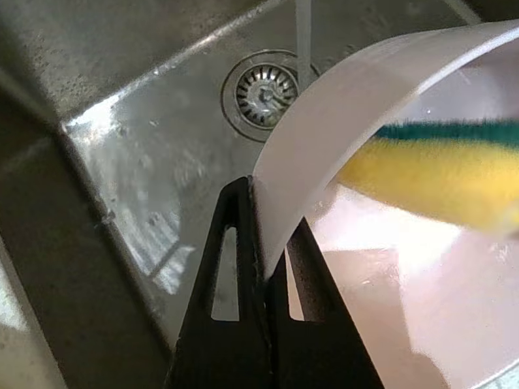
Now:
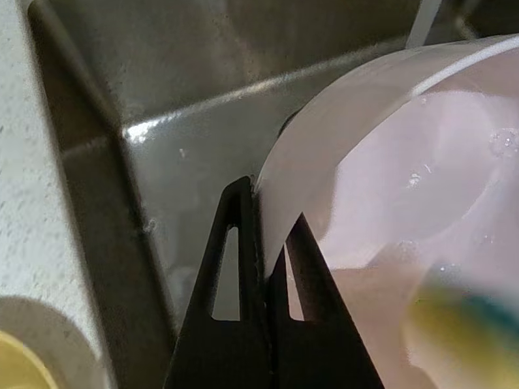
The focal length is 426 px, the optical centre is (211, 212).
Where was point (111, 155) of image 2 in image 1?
[55, 153]
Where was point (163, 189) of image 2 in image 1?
[116, 176]
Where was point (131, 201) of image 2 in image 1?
[86, 196]
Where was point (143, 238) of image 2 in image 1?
[104, 231]
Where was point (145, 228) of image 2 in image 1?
[104, 221]
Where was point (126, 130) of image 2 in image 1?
[65, 125]
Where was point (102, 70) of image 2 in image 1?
[18, 68]
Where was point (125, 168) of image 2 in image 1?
[72, 163]
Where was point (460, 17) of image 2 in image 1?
out of view
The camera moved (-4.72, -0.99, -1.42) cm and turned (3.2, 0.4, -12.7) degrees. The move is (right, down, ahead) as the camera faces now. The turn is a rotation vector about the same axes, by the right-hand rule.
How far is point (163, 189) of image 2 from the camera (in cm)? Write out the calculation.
In image 1: (116, 176)
Lens distortion: small
Corrected for the turn = (116, 176) rotated by (-3.2, -0.4, 12.7) degrees = (121, 179)
Disparity in x = 121 - 163 = -42 px
Pixels from centre = 121 - 211 = -90 px
Depth = (focal length × move right - pixels from centre × move ahead) / disparity = (426 × (-4.72) - (-90) × (-1.42)) / (-42) = (-2010.72 - 127.8) / (-42) = -2138.52 / (-42) = 50.9 cm
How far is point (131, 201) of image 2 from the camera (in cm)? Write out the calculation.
In image 1: (86, 196)
Lens distortion: small
Corrected for the turn = (86, 196) rotated by (-3.2, -0.4, 12.7) degrees = (87, 192)
Disparity in x = 87 - 131 = -44 px
Pixels from centre = 87 - 211 = -124 px
Depth = (focal length × move right - pixels from centre × move ahead) / disparity = (426 × (-4.72) - (-124) × (-1.42)) / (-44) = (-2010.72 - 176.08) / (-44) = -2186.8 / (-44) = 49.7 cm
